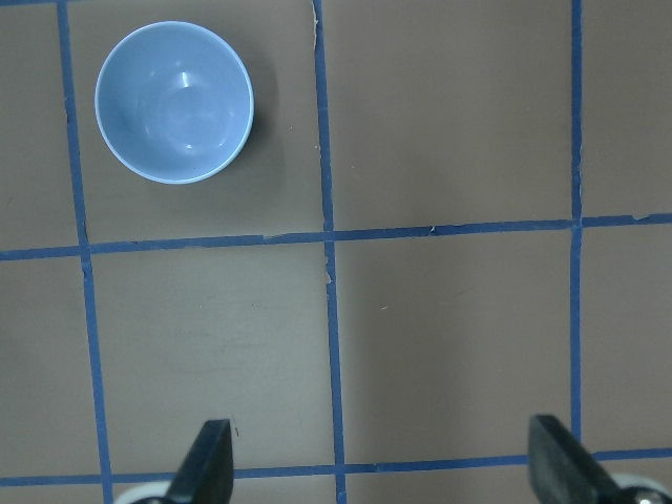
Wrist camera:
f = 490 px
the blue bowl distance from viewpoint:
457 millimetres
